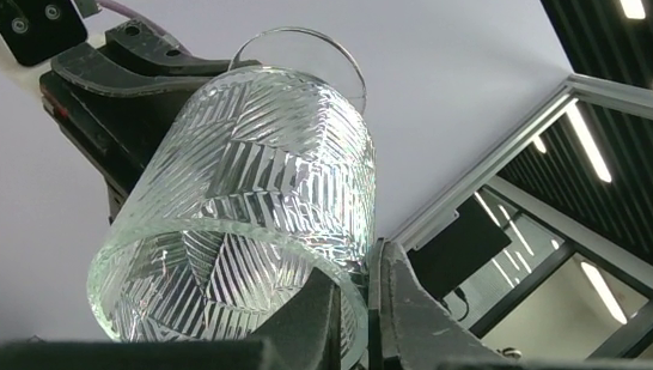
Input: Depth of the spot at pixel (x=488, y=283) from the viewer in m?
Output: 4.7 m
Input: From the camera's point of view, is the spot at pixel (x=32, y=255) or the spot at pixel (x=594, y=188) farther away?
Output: the spot at pixel (x=594, y=188)
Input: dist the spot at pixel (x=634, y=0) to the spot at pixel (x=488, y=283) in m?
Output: 3.0 m
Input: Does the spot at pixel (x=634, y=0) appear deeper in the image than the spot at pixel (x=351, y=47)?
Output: yes
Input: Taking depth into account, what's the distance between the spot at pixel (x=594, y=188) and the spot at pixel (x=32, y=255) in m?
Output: 4.2 m
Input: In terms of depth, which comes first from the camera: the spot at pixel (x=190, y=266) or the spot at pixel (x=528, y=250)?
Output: the spot at pixel (x=190, y=266)
